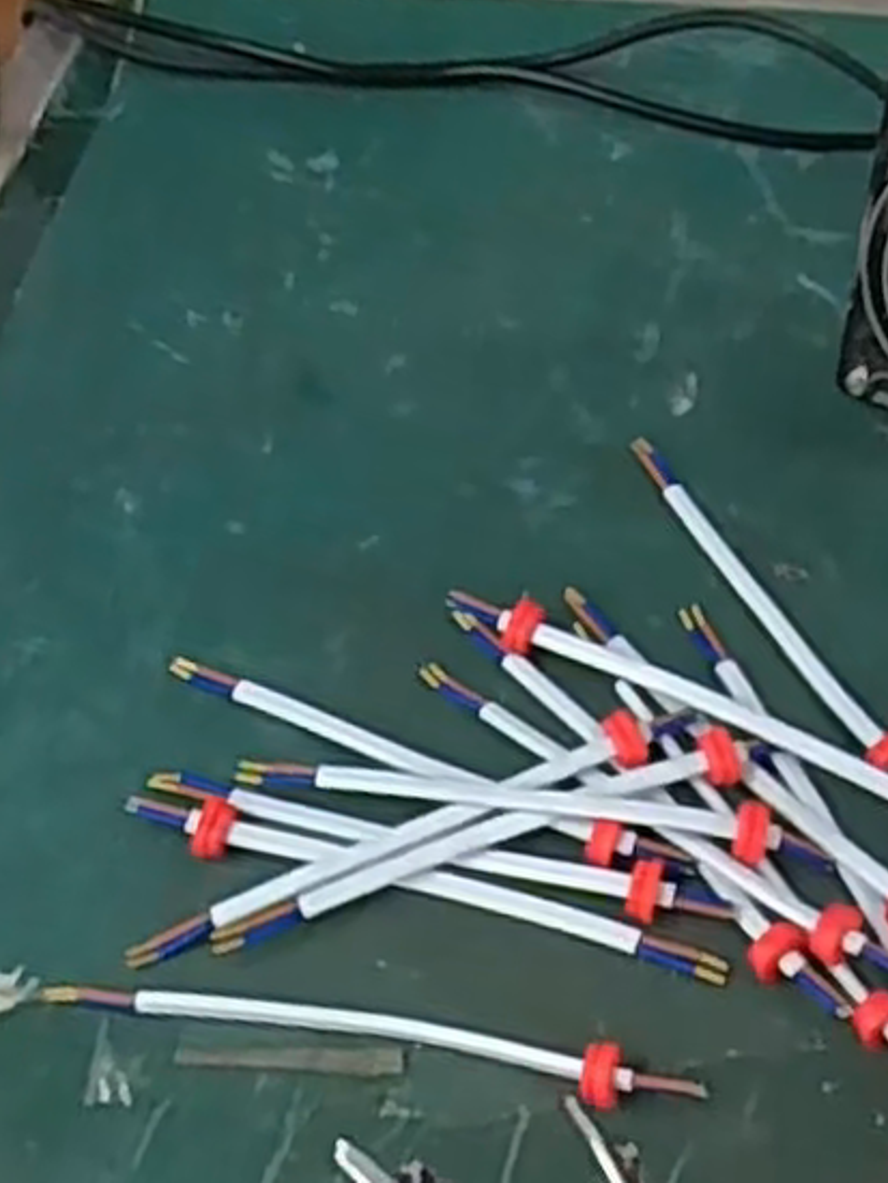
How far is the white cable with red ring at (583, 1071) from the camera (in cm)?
31.1
